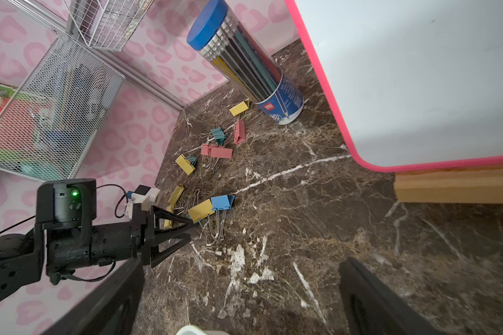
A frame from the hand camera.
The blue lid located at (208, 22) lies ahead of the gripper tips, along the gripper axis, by 21.6 centimeters.
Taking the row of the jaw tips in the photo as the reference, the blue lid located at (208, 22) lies above it.
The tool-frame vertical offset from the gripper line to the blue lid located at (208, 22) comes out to 11.0 centimeters up.
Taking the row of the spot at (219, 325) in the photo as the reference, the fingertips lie above it.
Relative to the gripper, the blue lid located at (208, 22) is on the left.
